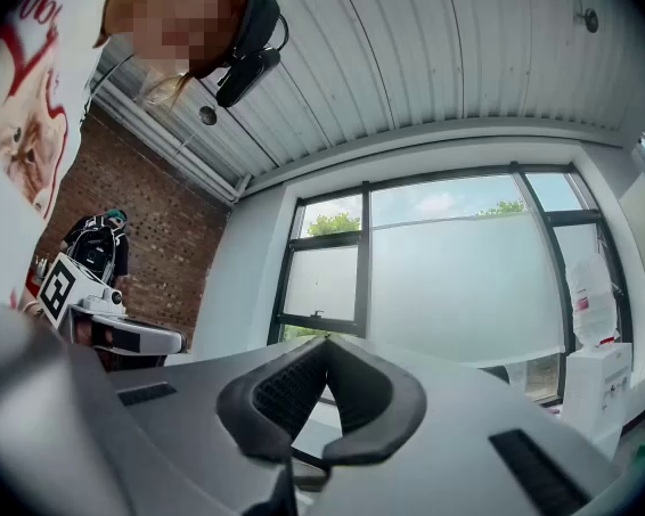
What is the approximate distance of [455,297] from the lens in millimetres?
1139

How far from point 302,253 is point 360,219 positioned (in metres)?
0.749

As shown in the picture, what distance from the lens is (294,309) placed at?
5.633 ft

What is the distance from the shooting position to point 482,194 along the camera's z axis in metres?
1.266

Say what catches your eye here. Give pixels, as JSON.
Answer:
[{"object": "ribbed metal ceiling", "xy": [423, 52]}, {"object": "brick wall", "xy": [91, 201]}]

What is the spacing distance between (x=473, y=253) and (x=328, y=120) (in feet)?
6.159

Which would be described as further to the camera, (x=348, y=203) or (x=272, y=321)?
(x=348, y=203)

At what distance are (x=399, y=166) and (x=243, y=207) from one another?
85.56 inches

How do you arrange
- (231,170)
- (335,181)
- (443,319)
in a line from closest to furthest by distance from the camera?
(443,319) → (335,181) → (231,170)

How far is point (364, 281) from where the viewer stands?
143.9 centimetres

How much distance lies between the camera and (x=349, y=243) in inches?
65.79

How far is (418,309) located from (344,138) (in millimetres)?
1867

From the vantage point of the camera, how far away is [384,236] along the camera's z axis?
1.597 m

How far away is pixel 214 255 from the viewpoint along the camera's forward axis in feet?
7.409

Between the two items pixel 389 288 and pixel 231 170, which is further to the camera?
pixel 231 170

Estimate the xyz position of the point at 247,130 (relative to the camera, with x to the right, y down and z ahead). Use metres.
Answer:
(-0.862, -1.439, 1.572)

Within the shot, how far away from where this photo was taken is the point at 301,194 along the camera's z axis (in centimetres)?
216.3

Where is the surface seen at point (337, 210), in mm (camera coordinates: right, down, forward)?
(180, -566, 1964)
